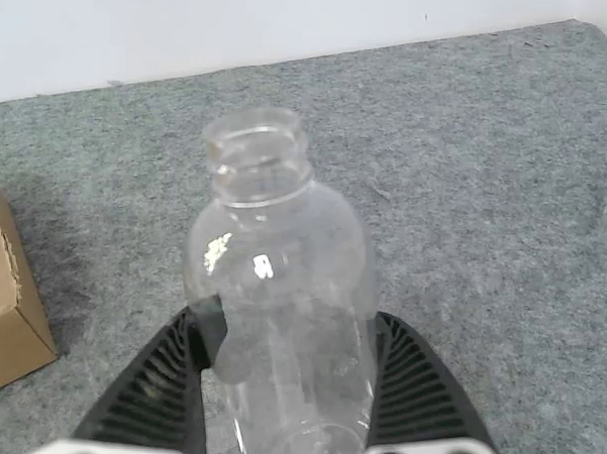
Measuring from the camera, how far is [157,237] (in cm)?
32.1

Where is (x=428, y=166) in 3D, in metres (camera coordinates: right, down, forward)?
(0.102, -0.049, 0.369)

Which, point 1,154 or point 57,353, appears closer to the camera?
point 57,353

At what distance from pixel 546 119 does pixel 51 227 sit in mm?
423

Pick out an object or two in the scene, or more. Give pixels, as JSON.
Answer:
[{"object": "box", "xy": [4, 295]}, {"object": "uncapped clear bottle", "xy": [277, 232]}]

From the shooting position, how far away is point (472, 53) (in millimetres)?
498

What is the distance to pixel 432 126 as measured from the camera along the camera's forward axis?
0.407 meters

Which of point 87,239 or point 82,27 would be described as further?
point 82,27

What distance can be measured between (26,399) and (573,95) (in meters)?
0.504

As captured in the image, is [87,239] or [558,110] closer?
[87,239]

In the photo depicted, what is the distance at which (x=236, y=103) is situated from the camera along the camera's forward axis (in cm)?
43.7

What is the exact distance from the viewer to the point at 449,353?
258 mm

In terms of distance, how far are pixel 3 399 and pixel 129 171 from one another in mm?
187

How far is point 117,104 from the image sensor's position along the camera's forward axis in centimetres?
43.8

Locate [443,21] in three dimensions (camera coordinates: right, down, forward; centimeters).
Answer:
(15.9, -23.3, 51.3)

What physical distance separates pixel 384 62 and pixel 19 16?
34.6 cm

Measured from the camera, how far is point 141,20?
16.88 inches

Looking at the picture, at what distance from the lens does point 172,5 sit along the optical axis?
42.7cm
